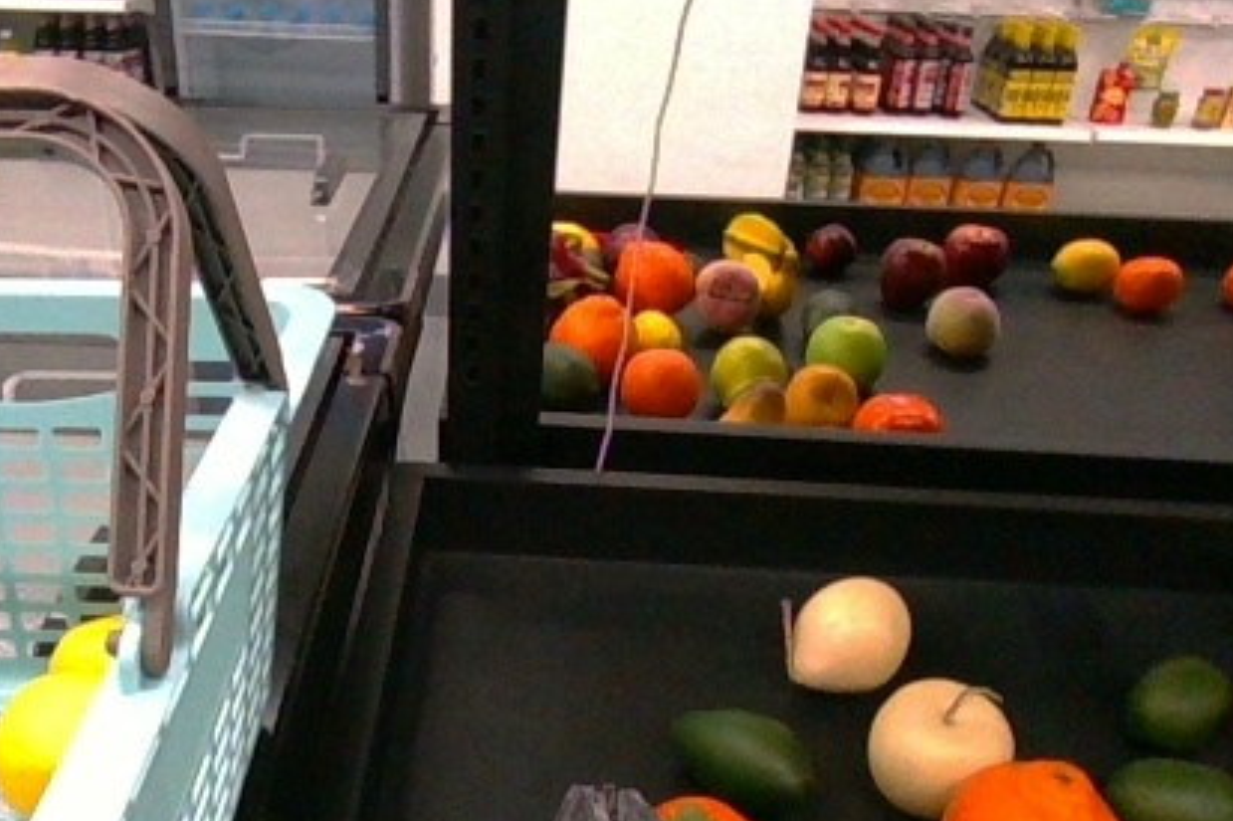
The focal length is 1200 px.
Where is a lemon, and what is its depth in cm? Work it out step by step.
Pixel: (25, 744)
Opposite edges: (0, 793), (64, 671)
Size in pixels = sqrt((64 - 0)^2 + (793 - 671)^2) = 138 px
Real size: about 5.0 cm
Distance from the camera = focal length * real size / size in pixels = 1200 * 5.0 / 138 = 43.5 cm
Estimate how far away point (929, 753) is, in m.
0.70
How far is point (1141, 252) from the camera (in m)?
1.70
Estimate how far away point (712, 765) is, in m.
0.71
